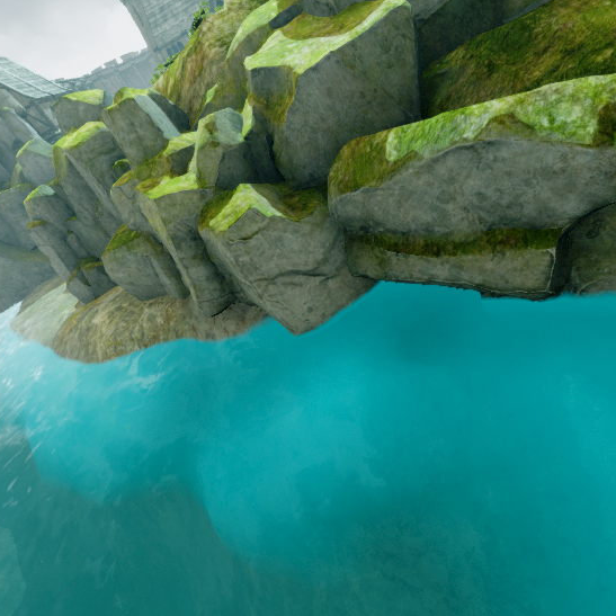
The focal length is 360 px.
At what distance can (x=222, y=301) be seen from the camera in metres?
12.7

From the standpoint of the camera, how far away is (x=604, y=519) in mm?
6946

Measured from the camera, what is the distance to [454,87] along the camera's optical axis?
32.2 ft

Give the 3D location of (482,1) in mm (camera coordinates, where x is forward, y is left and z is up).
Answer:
(10565, -5122, 8906)

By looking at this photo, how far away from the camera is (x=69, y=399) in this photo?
17.6 metres

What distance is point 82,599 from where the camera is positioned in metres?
17.1

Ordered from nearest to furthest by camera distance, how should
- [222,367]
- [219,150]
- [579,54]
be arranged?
[579,54], [219,150], [222,367]

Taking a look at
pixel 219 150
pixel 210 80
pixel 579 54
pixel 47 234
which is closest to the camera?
pixel 579 54

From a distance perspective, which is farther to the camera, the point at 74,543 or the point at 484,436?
the point at 74,543

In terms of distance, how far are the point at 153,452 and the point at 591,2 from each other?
1937cm

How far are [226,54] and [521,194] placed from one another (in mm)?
12246

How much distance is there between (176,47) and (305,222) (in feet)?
218

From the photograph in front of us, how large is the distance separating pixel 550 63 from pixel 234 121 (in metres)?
8.47

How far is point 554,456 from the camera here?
797 centimetres

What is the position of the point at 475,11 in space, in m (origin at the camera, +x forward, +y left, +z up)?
(10.63, -4.95, 8.66)

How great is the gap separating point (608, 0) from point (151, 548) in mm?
23415

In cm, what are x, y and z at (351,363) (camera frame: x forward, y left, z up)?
(1093, -138, -172)

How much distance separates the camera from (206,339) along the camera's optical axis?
13.8 meters

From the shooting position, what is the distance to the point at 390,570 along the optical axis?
31.5 feet

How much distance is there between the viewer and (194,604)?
15632 millimetres

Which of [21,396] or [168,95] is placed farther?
[21,396]

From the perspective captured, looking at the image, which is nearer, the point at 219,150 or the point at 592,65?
the point at 592,65

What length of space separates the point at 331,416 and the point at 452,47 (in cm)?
1146
